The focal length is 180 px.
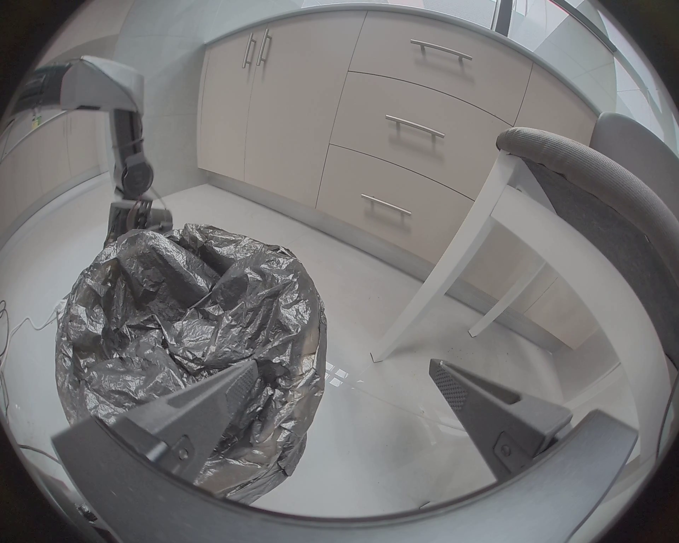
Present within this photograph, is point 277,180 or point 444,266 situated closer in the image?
point 444,266

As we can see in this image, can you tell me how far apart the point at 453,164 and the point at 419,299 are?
0.377 m

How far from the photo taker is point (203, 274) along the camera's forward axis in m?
0.160

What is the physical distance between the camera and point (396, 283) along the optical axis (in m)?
0.605

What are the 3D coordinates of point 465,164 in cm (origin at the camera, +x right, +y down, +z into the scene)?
(31.6, -27.1, 36.5)

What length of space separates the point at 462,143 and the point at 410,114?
0.148 m

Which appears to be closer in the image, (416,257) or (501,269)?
(501,269)

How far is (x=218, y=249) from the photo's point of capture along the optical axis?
0.542 feet

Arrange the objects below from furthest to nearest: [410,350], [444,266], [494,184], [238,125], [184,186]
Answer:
[184,186], [238,125], [410,350], [444,266], [494,184]

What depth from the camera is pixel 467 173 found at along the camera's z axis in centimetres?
37.3

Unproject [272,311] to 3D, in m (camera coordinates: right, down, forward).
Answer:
(-0.045, 0.026, 0.115)

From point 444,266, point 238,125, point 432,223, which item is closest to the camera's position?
point 444,266

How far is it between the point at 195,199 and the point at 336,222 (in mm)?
711

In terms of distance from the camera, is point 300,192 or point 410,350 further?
point 300,192

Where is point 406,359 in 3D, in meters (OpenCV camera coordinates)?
(0.159, 0.208, 0.398)

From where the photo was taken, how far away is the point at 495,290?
48.5cm

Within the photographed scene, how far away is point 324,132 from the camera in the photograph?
0.467 metres

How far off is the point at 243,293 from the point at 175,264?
85 millimetres

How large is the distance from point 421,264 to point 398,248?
100 millimetres

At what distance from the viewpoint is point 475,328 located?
48.6 centimetres

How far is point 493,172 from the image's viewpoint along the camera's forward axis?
0.145 metres

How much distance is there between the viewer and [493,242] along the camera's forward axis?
426 millimetres

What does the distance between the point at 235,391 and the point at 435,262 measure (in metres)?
0.596
